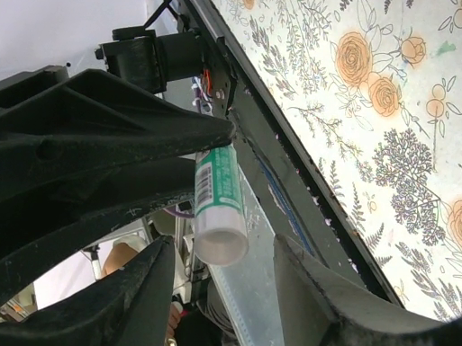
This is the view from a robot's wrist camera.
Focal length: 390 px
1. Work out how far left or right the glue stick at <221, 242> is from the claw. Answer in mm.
Left: 1 mm.
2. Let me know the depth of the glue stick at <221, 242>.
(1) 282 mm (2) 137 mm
(2)
